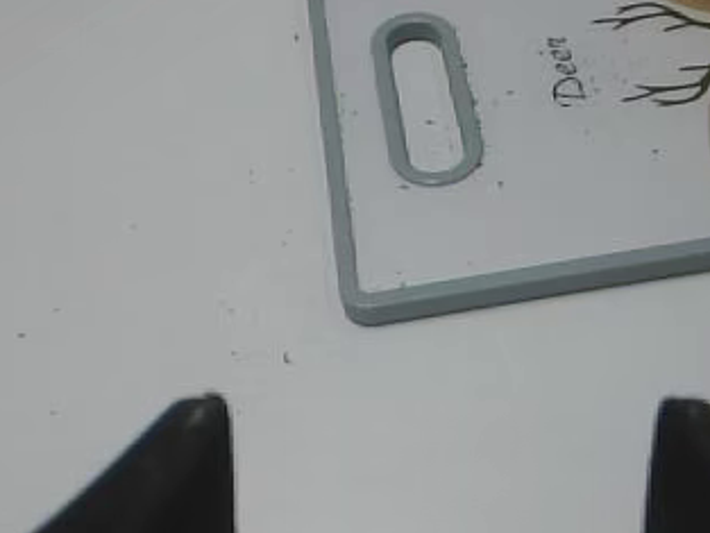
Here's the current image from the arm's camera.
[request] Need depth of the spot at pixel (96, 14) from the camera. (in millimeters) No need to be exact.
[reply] 569 mm
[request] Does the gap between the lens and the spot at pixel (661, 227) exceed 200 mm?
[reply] Yes
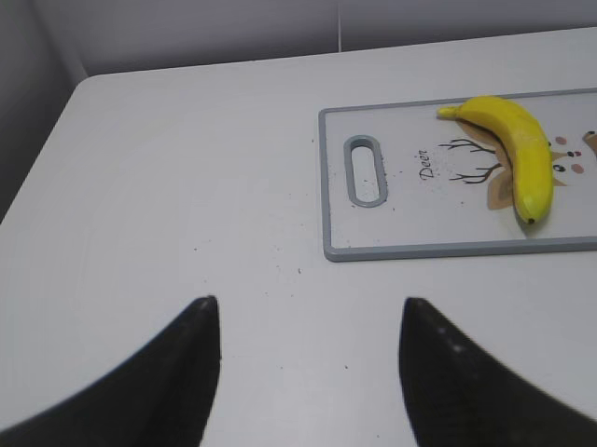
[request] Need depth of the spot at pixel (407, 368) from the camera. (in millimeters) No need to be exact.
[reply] 112 mm
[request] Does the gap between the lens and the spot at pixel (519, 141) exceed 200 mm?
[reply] Yes
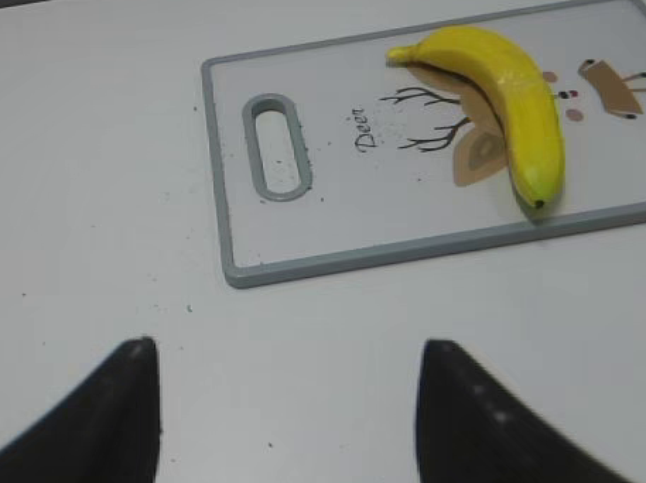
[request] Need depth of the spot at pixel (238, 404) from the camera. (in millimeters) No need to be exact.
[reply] 378 mm
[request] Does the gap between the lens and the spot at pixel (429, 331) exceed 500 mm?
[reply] No
